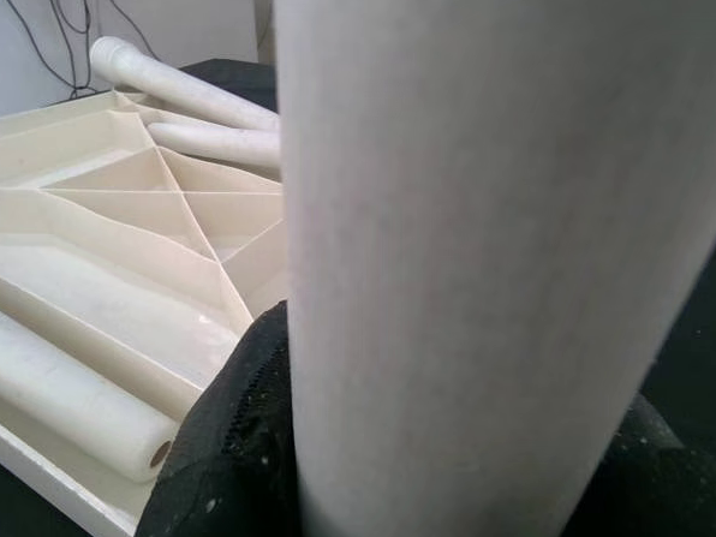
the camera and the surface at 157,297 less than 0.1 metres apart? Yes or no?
No

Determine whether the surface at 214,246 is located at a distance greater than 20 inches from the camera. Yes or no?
No

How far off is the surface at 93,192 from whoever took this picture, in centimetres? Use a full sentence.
Measured from the camera, the surface at 93,192 is 29.3 centimetres away.

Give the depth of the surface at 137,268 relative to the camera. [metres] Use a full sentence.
The surface at 137,268 lies at roughly 0.263 metres from the camera.

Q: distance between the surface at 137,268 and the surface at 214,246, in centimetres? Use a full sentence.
Measured point to point, the surface at 137,268 and the surface at 214,246 are 4.6 centimetres apart.

